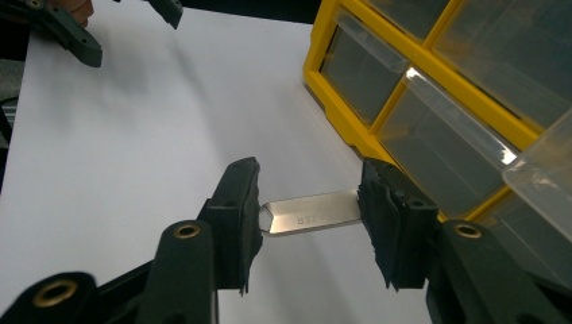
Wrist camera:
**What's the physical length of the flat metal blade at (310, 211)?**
3.2 cm

